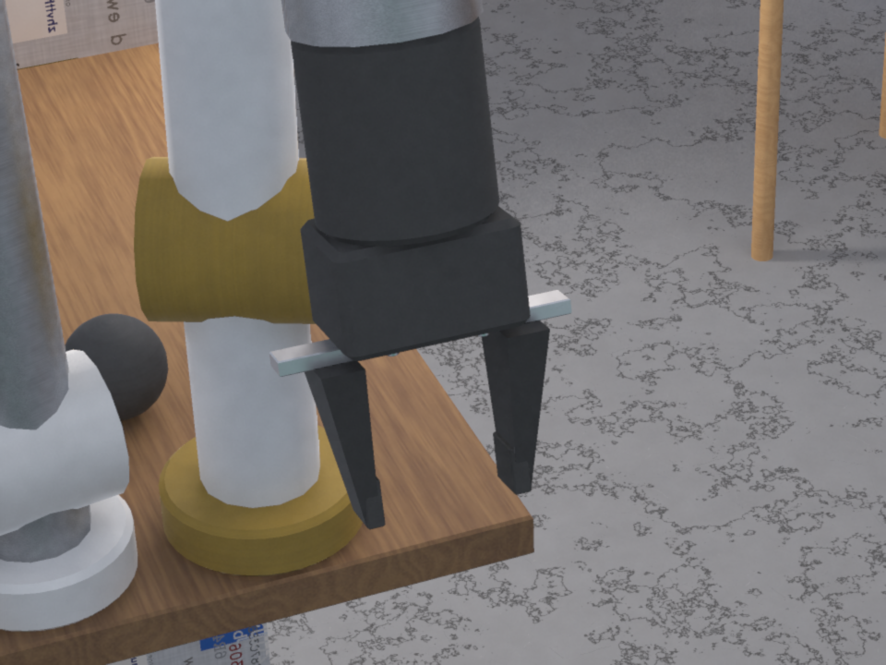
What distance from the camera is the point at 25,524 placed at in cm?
145.3

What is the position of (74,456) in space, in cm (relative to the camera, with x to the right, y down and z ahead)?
(-21.1, 7.1, 143.5)

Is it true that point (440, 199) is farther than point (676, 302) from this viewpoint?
No

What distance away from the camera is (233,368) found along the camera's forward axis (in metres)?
1.45

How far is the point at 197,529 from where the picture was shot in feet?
4.91

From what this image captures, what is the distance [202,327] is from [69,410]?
0.294ft

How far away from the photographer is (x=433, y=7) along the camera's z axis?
0.84 metres

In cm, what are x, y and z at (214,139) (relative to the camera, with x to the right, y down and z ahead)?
(-12.6, -10.6, 138.2)

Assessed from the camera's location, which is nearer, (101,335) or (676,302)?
(101,335)

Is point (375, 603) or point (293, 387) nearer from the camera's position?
point (293, 387)

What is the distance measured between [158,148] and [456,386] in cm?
106.5

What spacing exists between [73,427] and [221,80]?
0.731 ft

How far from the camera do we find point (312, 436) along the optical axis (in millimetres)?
1509

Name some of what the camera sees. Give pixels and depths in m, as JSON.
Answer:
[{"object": "ball", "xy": [125, 359], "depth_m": 1.609}]

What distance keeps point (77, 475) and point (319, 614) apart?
3.987ft

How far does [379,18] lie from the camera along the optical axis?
0.84 meters

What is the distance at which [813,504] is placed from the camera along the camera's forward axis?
2.77 metres

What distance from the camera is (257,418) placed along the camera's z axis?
147.3 centimetres
